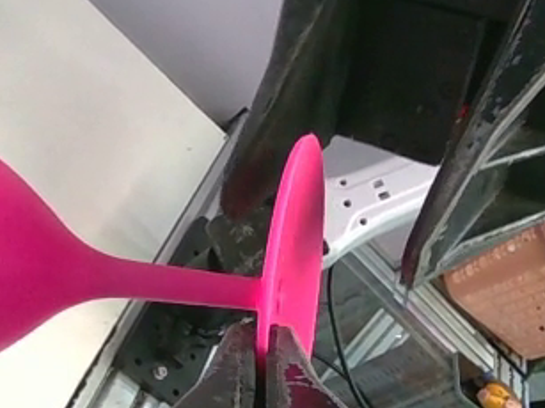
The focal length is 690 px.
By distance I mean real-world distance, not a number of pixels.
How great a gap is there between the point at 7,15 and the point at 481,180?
22.90 inches

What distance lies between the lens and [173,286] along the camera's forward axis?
0.159m

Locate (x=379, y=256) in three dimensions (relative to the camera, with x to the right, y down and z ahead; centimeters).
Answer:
(13.9, 6.9, 90.0)

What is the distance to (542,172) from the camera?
211 mm

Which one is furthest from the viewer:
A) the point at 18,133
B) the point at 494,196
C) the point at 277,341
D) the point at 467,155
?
the point at 18,133

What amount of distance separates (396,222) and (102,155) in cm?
28.0

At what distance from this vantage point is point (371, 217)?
0.523 m

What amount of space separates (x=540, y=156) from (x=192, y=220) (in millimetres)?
493

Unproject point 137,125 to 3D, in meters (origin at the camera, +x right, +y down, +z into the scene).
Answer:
(-0.135, -0.078, 0.699)

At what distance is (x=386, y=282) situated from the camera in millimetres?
883

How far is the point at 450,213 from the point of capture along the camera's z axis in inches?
6.43

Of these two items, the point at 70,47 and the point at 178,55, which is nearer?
the point at 70,47

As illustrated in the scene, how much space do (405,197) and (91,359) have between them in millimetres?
268

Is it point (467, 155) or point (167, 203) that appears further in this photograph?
point (167, 203)

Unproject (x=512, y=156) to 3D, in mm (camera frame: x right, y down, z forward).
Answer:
(65, -12, 187)

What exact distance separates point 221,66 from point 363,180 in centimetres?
34.9

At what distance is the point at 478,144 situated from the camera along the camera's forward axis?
0.554ft

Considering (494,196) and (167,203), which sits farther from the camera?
(167,203)

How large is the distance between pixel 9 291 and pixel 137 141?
1.832 feet

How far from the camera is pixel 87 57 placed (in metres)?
0.698

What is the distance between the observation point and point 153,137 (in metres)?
0.707

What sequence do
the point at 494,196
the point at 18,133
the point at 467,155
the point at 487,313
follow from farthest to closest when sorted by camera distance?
the point at 487,313
the point at 18,133
the point at 494,196
the point at 467,155

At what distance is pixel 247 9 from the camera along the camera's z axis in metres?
0.784
